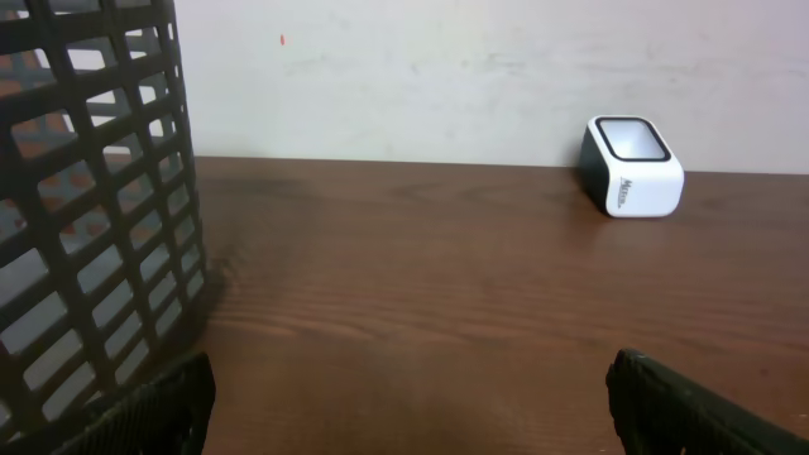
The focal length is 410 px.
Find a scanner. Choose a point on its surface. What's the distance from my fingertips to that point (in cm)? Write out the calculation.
Where the fingertips would meet: pixel (403, 374), depth ≈ 9.5 cm
Scanner: pixel (631, 164), depth ≈ 46.1 cm
Ahead = object depth - fingertip depth = 46.1 - 9.5 = 36.6 cm
Right of the fingertips ≈ 25.3 cm
Down from the fingertips ≈ -10.6 cm
Straight-line distance = √(ahead² + right² + down²) = √(36.6² + 25.3² + (-10.6)²) = 45.7 cm
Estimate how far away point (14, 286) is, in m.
0.158
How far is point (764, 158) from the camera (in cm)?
59.4
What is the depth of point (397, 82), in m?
0.561
